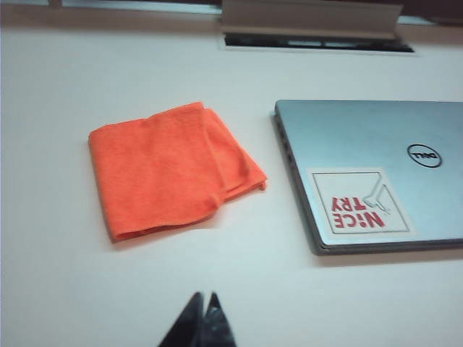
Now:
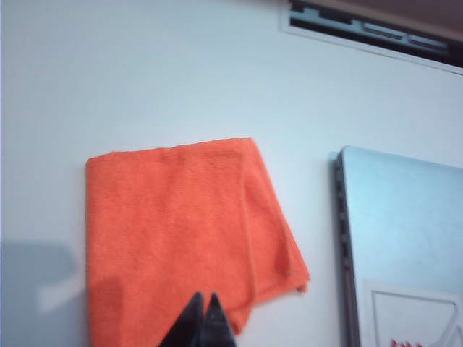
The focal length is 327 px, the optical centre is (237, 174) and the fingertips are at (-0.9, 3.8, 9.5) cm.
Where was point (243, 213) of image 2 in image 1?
[209, 146]
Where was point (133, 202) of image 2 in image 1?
[126, 152]
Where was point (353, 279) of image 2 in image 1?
[297, 169]
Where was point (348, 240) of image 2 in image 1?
[291, 152]
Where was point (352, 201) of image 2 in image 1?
[289, 129]
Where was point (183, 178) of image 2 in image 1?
[160, 132]
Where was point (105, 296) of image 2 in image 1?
[115, 203]
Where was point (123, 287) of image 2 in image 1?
[128, 198]
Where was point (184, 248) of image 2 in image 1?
[168, 172]
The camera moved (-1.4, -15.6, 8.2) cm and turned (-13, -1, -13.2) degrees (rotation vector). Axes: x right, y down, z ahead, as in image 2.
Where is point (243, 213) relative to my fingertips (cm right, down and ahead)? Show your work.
Match in image 1: (209, 146)
Lens distortion: small
With the camera's turn undone = (209, 146) rotated by (13, 1, 13.2) degrees = (230, 64)
Parallax in y = 64 - 213 = -149 px
Pixels from centre = 64 - 174 = -110 px
Depth = (focal length * move down - pixels from centre * move ahead) / parallax = (327 * (-15.6) - (-110) * 8.2) / (-149) = (-5101.2 - (-902)) / (-149) = -4199.2 / (-149) = 28.2 cm
Right of the camera = (x - centre x) * depth / focal length = (243 - 237) * 28.2 / 327 = 0.5 cm
Down from the camera = (y - centre y) * depth / focal length = (213 - 174) * 28.2 / 327 = 3.4 cm
Offset = (right, down, depth) - fingertips = (0.5, 3.4, 28.2) - (-0.9, 3.8, 9.5) = (1.4, -0.4, 18.7) cm
Between the fingers? no
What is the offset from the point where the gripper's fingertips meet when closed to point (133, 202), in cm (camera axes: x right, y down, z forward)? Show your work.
Match in image 1: (126, 152)
Lens distortion: small
With the camera's turn undone = (126, 152) rotated by (13, 1, 13.2) degrees = (144, 50)
Parallax in y = 50 - 202 = -152 px
Pixels from centre = 50 - 174 = -124 px
Depth = (focal length * move down - pixels from centre * move ahead) / parallax = (327 * (-15.6) - (-124) * 8.2) / (-152) = (-5101.2 - (-1016.8)) / (-152) = -4084.4 / (-152) = 26.9 cm
Right of the camera = (x - centre x) * depth / focal length = (133 - 237) * 26.9 / 327 = -8.6 cm
Down from the camera = (y - centre y) * depth / focal length = (202 - 174) * 26.9 / 327 = 2.3 cm
Offset = (right, down, depth) - fingertips = (-8.6, 2.3, 26.9) - (-0.9, 3.8, 9.5) = (-7.7, -1.5, 17.4) cm
Between the fingers? no
